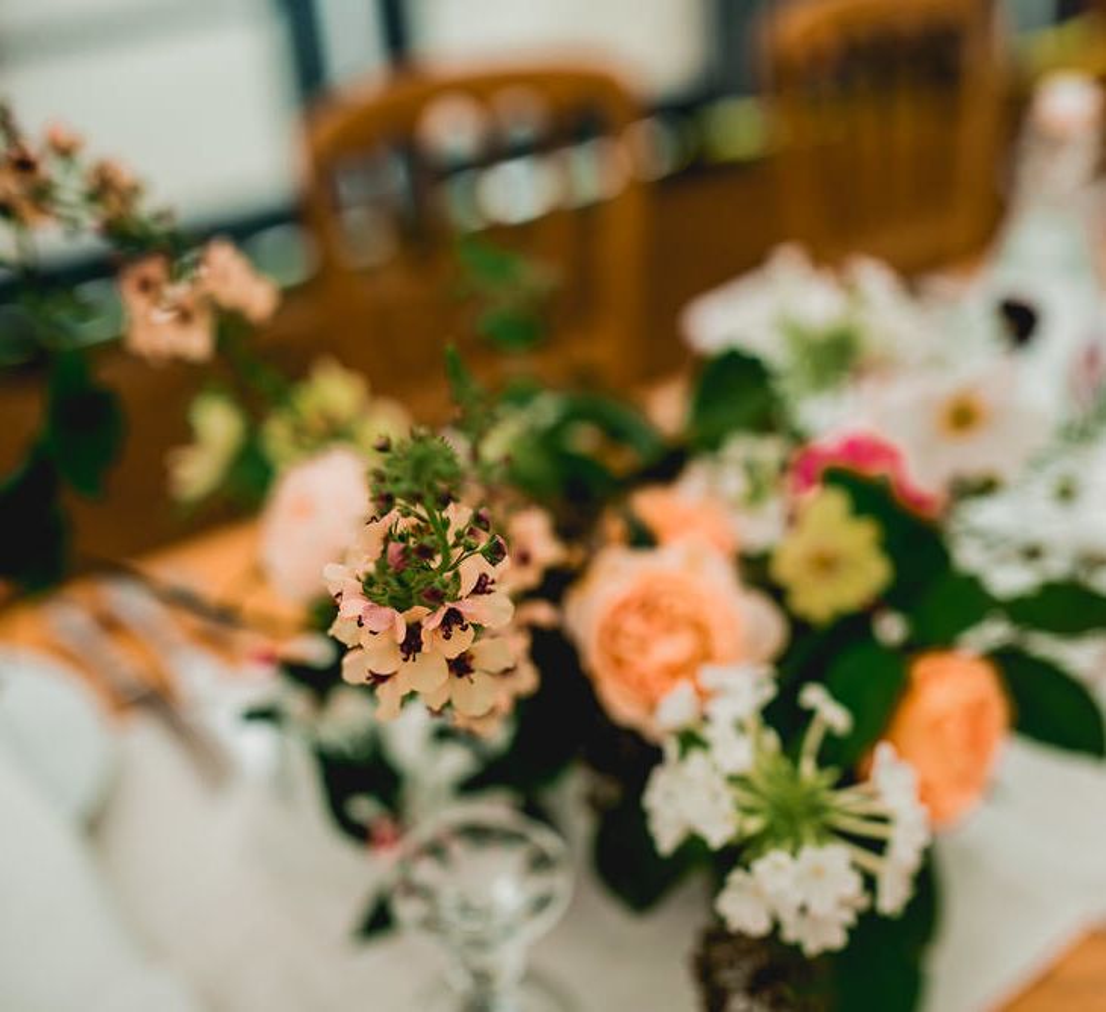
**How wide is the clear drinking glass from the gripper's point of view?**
81 mm

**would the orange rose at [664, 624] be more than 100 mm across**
nope

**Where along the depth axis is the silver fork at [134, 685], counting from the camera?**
999 mm

